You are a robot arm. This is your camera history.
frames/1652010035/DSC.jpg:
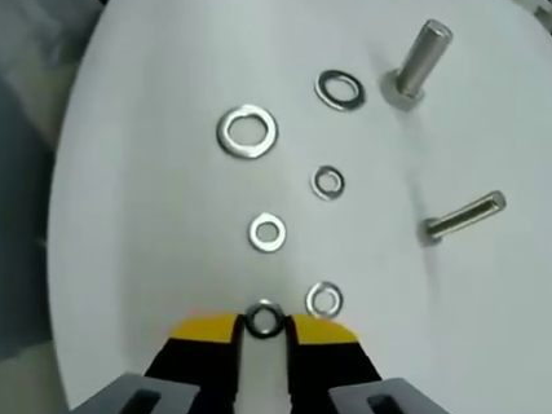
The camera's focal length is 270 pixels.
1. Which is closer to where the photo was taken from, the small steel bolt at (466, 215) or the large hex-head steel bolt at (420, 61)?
small steel bolt
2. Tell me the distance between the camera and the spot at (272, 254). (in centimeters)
13.4
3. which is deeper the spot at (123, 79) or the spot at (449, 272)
spot at (123, 79)
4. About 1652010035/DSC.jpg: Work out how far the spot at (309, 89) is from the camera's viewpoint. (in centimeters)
16.7
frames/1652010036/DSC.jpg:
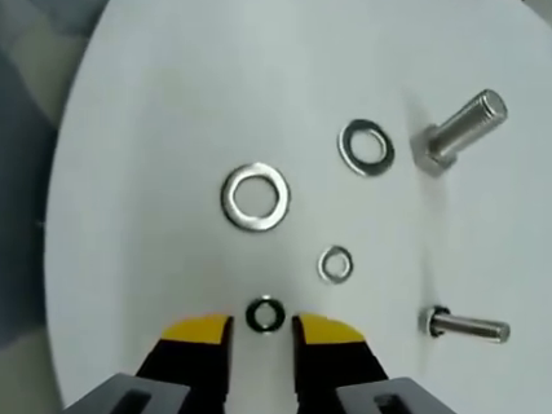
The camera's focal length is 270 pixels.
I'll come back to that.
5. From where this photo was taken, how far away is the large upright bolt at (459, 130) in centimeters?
11.7
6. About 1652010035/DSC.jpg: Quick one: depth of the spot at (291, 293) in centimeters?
12.9
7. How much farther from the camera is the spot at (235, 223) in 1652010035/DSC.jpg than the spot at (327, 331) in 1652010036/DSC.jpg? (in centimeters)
4.7
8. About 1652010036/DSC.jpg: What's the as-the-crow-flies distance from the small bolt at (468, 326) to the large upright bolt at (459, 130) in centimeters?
9.7
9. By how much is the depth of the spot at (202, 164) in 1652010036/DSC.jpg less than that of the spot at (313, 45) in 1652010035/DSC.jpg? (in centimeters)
4.2
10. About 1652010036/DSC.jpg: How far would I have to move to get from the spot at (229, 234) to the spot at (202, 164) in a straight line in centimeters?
4.0
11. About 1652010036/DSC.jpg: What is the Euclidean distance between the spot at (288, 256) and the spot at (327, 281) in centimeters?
2.4
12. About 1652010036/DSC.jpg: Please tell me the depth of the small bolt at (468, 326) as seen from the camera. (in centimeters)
9.4
